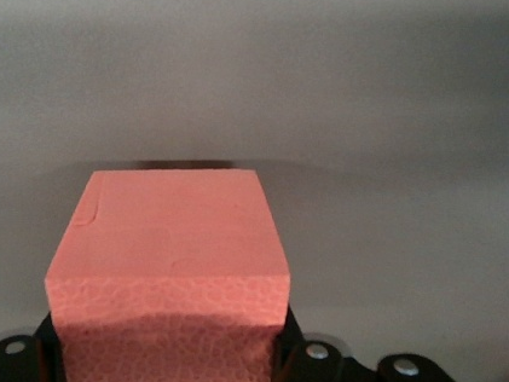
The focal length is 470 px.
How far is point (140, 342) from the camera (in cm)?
11.8
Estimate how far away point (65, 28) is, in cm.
16.8
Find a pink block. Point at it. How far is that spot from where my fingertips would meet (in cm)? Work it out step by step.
Where the fingertips would meet: at (176, 318), depth ~ 16.4 cm
Pink block: at (168, 281), depth ~ 11.2 cm
Forward = object depth - fingertip depth = 11.2 - 16.4 = -5.2 cm
Right of the fingertips ~ 0.1 cm
Down from the fingertips ~ -2.9 cm
Total distance = sqrt(forward**2 + right**2 + down**2) = sqrt((-5.2)**2 + 0.1**2 + (-2.9)**2) = 6.0 cm
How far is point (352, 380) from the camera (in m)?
0.110
